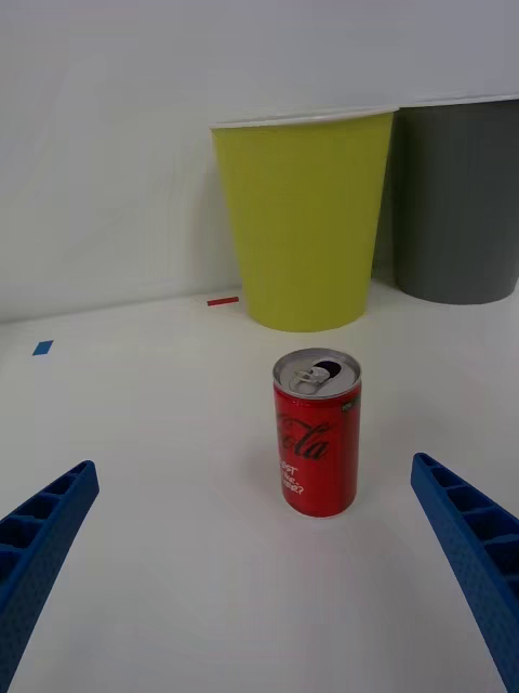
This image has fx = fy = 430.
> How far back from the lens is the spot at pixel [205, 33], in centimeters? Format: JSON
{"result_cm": 49.7}
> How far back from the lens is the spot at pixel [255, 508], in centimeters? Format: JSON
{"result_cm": 29.2}
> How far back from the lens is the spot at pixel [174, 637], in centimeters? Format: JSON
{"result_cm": 21.9}
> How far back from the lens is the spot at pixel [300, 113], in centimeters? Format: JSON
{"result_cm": 55.2}
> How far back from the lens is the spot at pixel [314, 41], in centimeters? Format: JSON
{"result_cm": 51.8}
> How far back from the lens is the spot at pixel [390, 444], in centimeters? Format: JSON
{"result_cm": 33.5}
